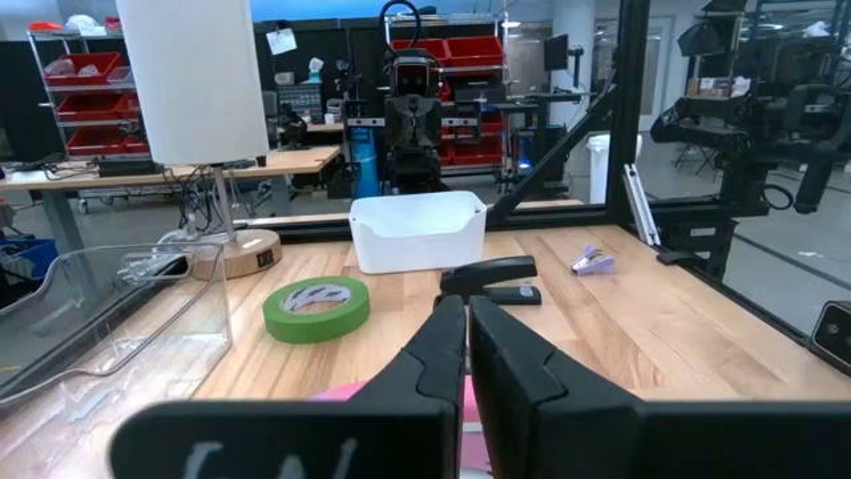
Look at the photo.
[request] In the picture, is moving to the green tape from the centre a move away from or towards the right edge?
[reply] away from
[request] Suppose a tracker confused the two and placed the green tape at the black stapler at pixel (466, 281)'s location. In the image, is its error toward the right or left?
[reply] right
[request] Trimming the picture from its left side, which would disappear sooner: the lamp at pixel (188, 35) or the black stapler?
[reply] the lamp
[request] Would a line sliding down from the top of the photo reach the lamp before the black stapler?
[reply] yes
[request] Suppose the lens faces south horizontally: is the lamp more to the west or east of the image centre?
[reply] east
